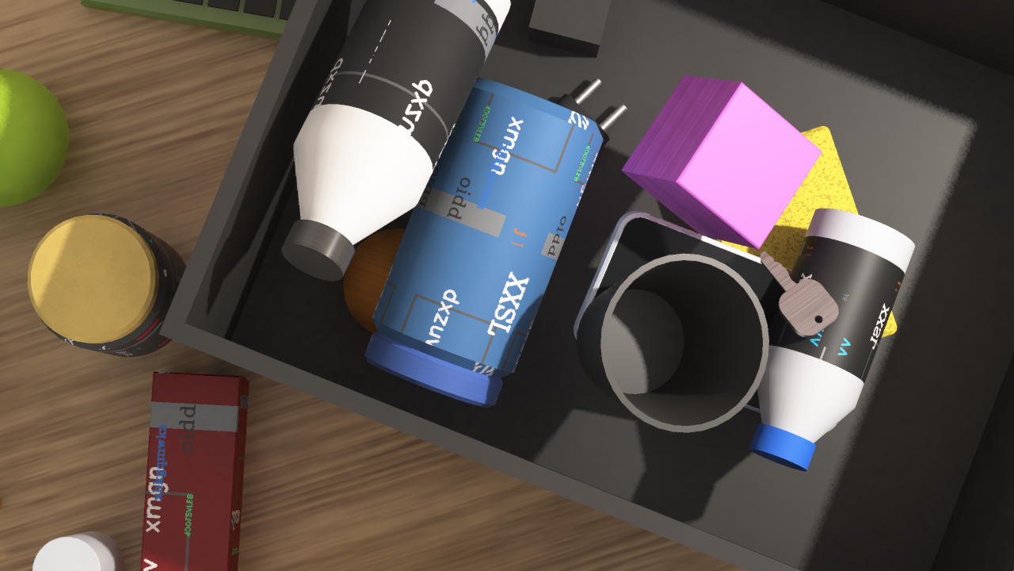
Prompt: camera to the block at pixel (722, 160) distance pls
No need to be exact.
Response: 100 cm

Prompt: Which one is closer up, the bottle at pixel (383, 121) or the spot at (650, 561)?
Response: the bottle at pixel (383, 121)

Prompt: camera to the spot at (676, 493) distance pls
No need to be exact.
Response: 113 cm

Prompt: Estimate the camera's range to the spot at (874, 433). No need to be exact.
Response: 113 cm

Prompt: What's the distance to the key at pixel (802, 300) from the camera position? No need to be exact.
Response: 104 cm

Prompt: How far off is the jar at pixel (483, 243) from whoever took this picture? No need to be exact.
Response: 101 cm

